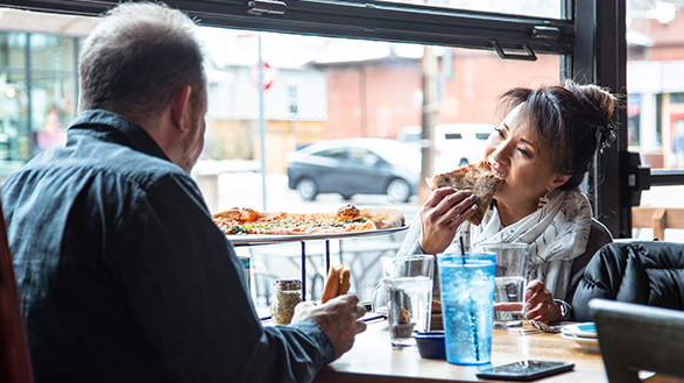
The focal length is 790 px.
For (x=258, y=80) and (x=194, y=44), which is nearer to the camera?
(x=194, y=44)

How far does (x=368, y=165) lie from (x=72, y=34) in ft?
6.08

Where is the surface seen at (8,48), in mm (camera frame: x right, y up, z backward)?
(-966, 415, -2274)

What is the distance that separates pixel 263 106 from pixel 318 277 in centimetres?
168

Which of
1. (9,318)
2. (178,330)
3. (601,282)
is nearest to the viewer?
(9,318)

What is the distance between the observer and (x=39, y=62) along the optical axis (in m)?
2.39

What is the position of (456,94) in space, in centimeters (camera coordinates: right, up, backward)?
(49, 42, -343)

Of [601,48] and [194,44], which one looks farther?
[601,48]

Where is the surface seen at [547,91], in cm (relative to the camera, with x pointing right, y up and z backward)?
(60, 29, -233)

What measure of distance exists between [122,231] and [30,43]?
135 centimetres

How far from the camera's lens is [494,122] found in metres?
2.53

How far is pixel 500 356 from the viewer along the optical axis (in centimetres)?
145

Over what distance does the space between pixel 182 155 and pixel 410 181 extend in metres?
2.38

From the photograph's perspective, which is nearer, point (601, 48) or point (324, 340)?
point (324, 340)

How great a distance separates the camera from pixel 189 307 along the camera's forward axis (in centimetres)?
117

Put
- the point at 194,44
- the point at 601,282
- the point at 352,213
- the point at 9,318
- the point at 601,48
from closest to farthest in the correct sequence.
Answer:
the point at 9,318, the point at 194,44, the point at 601,282, the point at 352,213, the point at 601,48

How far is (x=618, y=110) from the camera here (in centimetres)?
326

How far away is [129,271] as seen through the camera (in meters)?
1.17

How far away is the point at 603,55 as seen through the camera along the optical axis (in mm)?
3108

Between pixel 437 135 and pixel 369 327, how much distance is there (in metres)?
1.79

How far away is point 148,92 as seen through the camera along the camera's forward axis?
135cm

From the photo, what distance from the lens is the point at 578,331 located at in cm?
154

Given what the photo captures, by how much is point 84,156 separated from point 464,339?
2.32 feet
